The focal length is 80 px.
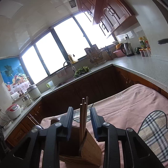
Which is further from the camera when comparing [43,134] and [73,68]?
[73,68]

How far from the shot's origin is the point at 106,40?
65.23 inches

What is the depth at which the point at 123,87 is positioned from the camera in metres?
1.002

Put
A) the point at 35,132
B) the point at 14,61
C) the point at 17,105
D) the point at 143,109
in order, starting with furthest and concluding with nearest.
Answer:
1. the point at 14,61
2. the point at 17,105
3. the point at 143,109
4. the point at 35,132

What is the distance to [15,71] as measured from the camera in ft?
5.147

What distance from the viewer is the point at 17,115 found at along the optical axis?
85.1cm

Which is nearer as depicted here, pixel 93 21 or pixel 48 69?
pixel 93 21

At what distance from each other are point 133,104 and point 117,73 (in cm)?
83.0

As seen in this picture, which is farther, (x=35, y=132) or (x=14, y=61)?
(x=14, y=61)

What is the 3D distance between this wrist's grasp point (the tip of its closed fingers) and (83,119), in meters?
0.020

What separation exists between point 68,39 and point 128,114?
2004mm

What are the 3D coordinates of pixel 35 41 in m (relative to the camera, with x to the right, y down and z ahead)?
(-1.359, -1.226, 1.708)

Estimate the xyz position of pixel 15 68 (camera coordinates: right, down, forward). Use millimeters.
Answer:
(-1908, -467, 1590)

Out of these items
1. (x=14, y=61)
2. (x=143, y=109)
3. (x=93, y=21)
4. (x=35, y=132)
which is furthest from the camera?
(x=14, y=61)

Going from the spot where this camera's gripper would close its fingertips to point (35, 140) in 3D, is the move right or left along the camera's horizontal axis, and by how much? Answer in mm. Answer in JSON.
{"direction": "left", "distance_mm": 40}

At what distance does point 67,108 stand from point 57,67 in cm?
111.7

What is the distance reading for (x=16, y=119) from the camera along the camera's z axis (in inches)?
31.09

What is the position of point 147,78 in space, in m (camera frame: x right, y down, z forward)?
(0.382, -0.036, 0.366)

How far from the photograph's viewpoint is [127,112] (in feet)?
0.964

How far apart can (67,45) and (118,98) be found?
6.003ft

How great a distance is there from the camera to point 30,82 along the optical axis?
2.052 m

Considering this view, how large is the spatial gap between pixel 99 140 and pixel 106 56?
1579 millimetres

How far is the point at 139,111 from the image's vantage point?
0.255 metres

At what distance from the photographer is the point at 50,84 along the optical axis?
1.646 metres

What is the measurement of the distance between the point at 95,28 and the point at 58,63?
1314 millimetres

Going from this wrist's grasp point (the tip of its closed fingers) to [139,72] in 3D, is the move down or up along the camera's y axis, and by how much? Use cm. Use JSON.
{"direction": "up", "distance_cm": 12.9}

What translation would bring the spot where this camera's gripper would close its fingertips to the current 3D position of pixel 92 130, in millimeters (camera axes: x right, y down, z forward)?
(43, 155, 171)
